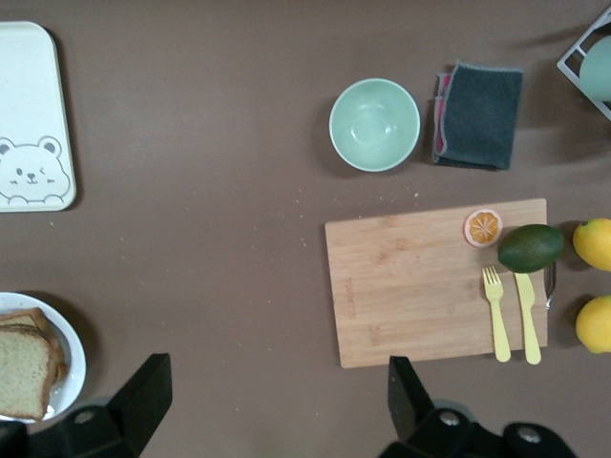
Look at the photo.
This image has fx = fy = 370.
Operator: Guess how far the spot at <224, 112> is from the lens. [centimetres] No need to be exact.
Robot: Around 54 centimetres.
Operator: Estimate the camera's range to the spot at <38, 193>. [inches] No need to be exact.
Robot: Around 22 inches.
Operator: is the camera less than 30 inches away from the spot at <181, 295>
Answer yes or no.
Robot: Yes.
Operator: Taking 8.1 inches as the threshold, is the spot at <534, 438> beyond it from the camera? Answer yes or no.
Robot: No.
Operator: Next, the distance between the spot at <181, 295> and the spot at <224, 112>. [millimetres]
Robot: Around 294 millimetres.
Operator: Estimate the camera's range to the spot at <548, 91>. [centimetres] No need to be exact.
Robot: Around 52 centimetres.
